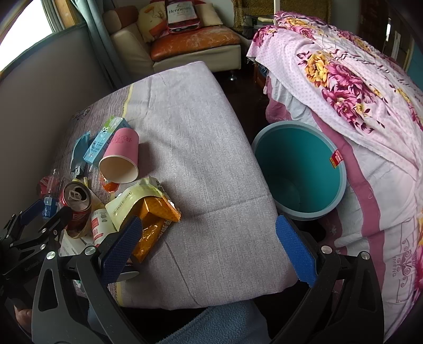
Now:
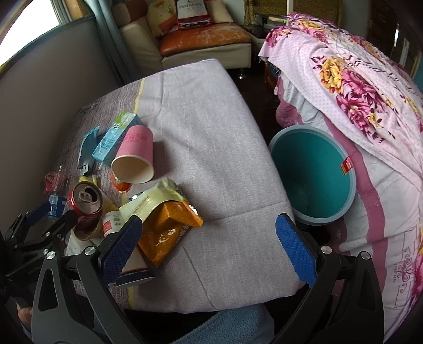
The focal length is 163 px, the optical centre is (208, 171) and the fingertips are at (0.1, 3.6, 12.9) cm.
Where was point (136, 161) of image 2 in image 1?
[122, 161]
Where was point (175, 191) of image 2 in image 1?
[157, 188]
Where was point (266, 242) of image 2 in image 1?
[247, 236]
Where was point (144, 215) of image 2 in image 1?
[126, 210]
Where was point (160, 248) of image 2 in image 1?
[143, 243]
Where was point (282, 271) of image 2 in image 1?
[266, 267]
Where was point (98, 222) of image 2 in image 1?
[87, 220]
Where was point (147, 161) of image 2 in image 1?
[132, 160]
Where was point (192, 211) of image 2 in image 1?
[171, 205]
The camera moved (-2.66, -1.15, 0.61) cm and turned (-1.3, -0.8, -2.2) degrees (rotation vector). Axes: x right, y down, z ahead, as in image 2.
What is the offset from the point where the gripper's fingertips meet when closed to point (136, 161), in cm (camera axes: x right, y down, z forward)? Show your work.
In image 1: (122, 161)
Lens distortion: too large to triangulate
Depth by eye ≈ 23.6 cm
Right of the camera ≈ -11.1 cm
Down from the camera ≈ -1.5 cm
Offset = (right, down, depth) - fingertips = (-11.1, -1.5, 23.6) - (0.1, 3.6, 12.9) = (-11.2, -5.1, 10.7) cm
Between the fingers? no
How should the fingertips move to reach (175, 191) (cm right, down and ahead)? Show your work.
In image 1: (157, 188)
Lens distortion: too large to triangulate
Depth by eye ≈ 21.3 cm
Right of the camera = (x - centre x) × depth / focal length = (175 - 208) × 21.3 / 163 = -4.3 cm
Down from the camera = (y - centre y) × depth / focal length = (191 - 171) × 21.3 / 163 = 2.6 cm
Offset = (right, down, depth) - fingertips = (-4.3, 2.6, 21.3) - (0.1, 3.6, 12.9) = (-4.4, -1.0, 8.4) cm
Between the fingers? no
